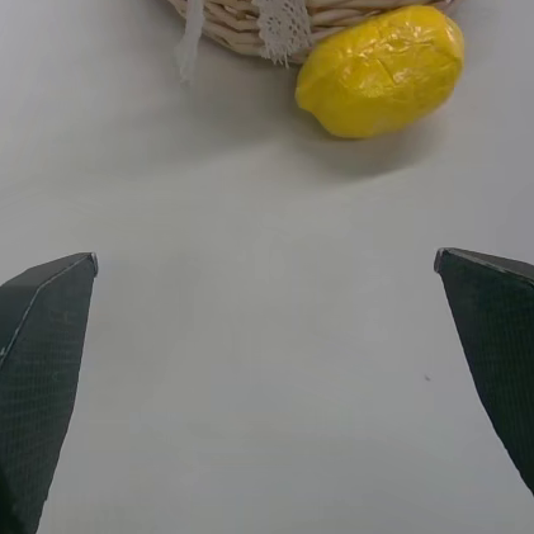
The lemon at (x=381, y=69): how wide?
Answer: about 4.9 cm
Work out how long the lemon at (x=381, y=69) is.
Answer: about 7.1 cm
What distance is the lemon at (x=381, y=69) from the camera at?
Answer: about 20.7 cm
